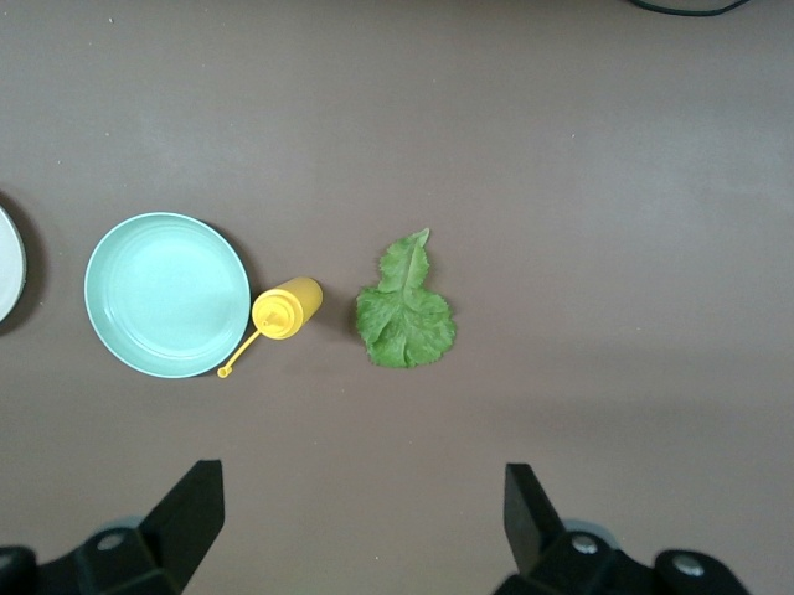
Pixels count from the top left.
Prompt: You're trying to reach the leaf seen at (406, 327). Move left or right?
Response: Right

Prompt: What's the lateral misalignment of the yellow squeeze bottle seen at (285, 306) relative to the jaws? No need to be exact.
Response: Left 9 centimeters

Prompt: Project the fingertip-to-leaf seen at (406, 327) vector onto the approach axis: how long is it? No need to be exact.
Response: 41 centimeters

